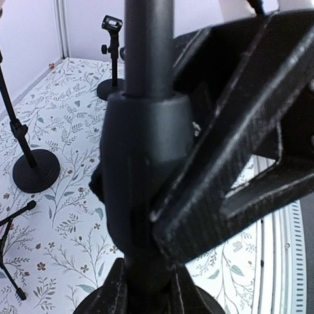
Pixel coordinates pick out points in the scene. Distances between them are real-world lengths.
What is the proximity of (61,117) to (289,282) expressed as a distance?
0.67 metres

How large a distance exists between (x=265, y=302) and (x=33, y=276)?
418mm

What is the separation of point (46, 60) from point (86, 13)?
0.24 metres

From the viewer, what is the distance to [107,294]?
0.199ft

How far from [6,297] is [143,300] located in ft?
1.25

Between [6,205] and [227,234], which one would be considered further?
[6,205]

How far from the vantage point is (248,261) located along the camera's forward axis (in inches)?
14.57

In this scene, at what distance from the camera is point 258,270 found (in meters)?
0.36

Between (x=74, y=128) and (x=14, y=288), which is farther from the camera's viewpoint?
(x=74, y=128)

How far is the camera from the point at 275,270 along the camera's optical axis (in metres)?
0.36

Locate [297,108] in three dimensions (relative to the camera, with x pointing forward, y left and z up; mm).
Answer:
(72, -53, 18)

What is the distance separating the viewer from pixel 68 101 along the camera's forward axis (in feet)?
1.99

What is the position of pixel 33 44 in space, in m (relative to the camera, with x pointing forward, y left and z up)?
(0.621, 0.425, 0.388)

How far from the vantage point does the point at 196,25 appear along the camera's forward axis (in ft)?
2.19

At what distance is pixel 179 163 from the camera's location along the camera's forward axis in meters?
0.05

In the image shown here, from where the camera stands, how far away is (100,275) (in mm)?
331
